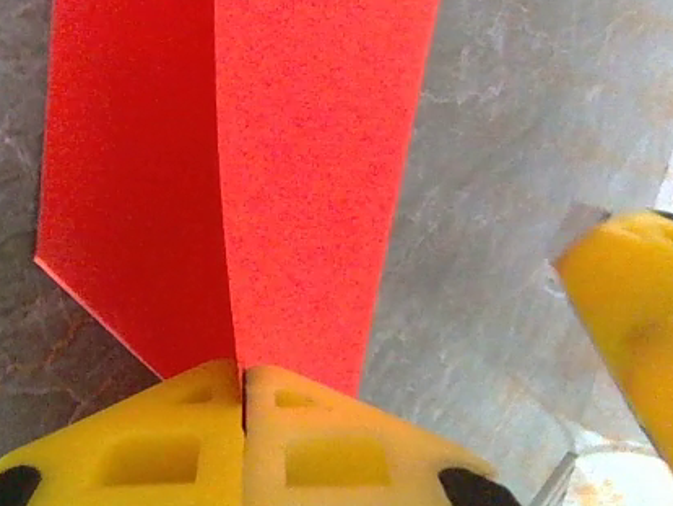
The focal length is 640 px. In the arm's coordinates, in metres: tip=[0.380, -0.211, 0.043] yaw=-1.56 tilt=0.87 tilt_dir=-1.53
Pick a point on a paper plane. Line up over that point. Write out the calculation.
Paper plane: at (272, 64)
Spot straight below the gripper: (137, 325)
Gap right in the picture ≈ 0.034 m
Gap up in the picture ≈ 0.039 m
Picture right, in the arm's axes = (cos(yaw), sin(yaw)) = (cos(-1.56), sin(-1.56)) = (0.011, -1.000)
Picture up, in the arm's axes = (-sin(yaw), cos(yaw)) = (1.000, 0.011)
Move = gap right × picture right + gap up × picture up = 0.034 × (0.011, -1.000) + 0.039 × (1.000, 0.011) = (0.039, -0.034) m
New position = tip + move = (0.380, -0.211) + (0.039, -0.034) = (0.419, -0.245) m
Distance to move = √(0.039² + (-0.034)²) = 0.052 m
Already lined up (within 0.02 m)? 0.052 ≥ 0.02, so no
